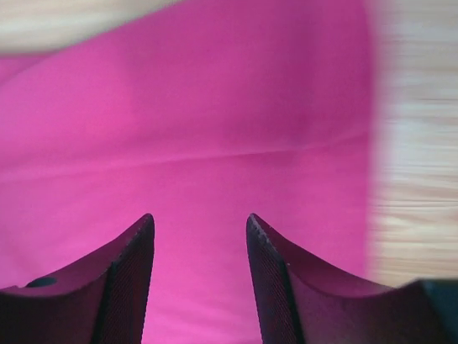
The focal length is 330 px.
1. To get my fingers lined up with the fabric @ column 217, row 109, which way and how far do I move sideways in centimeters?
right: 0.9cm
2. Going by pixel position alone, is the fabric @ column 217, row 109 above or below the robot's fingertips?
above
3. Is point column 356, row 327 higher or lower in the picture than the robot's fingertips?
lower
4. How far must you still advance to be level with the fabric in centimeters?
7.4cm
